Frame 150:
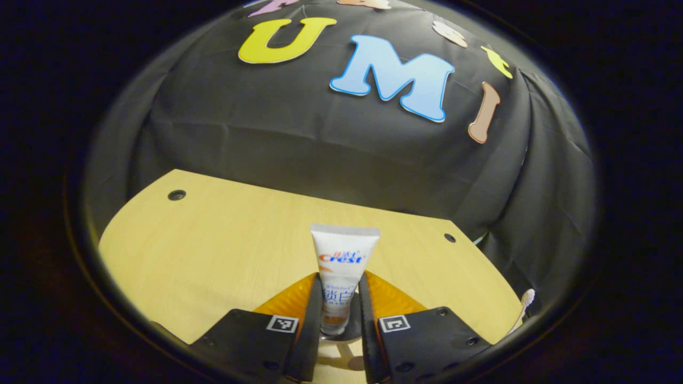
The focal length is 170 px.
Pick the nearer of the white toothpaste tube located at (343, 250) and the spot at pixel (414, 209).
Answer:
the white toothpaste tube located at (343, 250)
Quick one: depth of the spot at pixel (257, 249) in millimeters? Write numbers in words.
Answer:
two hundred seventy-eight millimetres
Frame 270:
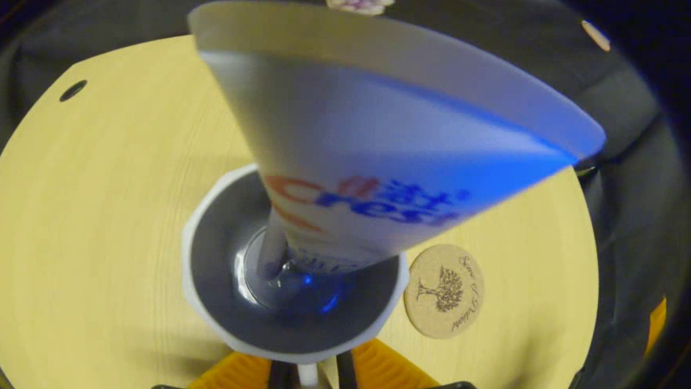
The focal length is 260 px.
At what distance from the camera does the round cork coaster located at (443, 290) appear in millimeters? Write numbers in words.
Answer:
two hundred fifteen millimetres
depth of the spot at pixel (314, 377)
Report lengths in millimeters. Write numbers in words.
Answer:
eighty-six millimetres
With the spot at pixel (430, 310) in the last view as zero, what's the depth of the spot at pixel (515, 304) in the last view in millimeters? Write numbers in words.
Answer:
thirty-three millimetres
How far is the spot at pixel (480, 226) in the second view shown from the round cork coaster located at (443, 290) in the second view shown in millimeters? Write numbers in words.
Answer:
one hundred three millimetres
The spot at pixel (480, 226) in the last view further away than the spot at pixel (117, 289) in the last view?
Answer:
yes
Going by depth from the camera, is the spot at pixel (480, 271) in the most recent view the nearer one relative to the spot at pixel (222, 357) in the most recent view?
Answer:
no
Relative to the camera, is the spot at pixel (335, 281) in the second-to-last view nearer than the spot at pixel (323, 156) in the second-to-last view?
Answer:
yes
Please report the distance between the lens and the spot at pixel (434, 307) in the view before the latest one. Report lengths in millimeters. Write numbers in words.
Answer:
two hundred thirty-eight millimetres
